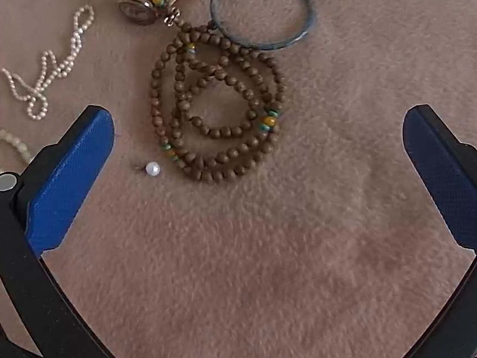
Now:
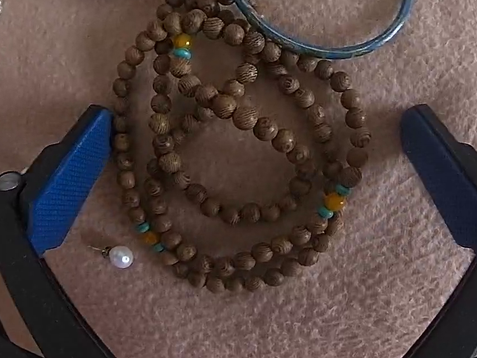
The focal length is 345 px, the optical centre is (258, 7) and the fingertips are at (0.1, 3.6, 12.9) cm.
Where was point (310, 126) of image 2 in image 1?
[255, 84]
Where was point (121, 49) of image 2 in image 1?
[158, 54]
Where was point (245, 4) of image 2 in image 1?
[222, 27]
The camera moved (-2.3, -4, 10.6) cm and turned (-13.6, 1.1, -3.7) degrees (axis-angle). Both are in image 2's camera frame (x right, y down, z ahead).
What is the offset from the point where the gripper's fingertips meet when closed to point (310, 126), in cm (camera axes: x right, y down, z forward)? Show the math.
In image 1: (255, 84)
Lens distortion: small
Corrected for the turn = (255, 84) rotated by (13.6, -1.1, 3.7) degrees = (246, 0)
Parallax in y = 0 - 126 = -126 px
Pixels from centre = 0 - 7 = -7 px
Depth = (focal length * move down - pixels from centre * move ahead) / parallax = (345 * (-4) - (-7) * 10.6) / (-126) = (-1380 - (-74.2)) / (-126) = -1305.8 / (-126) = 10.4 cm
Right of the camera ≈ 1.6 cm
Down from the camera ≈ 3.8 cm
From the fingertips = (right, down, depth) - fingertips = (1.6, 3.8, 10.4) - (0.1, 3.6, 12.9) = (1.5, 0.2, -2.5) cm
Between the fingers? yes
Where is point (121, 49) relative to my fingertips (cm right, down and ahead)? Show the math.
In image 1: (158, 54)
Lens distortion: small
Corrected for the turn = (158, 54) rotated by (13.6, -1.1, 3.7) degrees = (151, -35)
Parallax in y = -35 - 49 = -84 px
Pixels from centre = -35 - 7 = -42 px
Depth = (focal length * move down - pixels from centre * move ahead) / parallax = (345 * (-4) - (-42) * 10.6) / (-84) = (-1380 - (-445.2)) / (-84) = -934.8 / (-84) = 11.1 cm
Right of the camera ≈ -4.7 cm
Down from the camera ≈ 1.4 cm
From the fingertips = (right, down, depth) - fingertips = (-4.7, 1.4, 11.1) - (0.1, 3.6, 12.9) = (-4.8, -2.2, -1.8) cm
Between the fingers? no
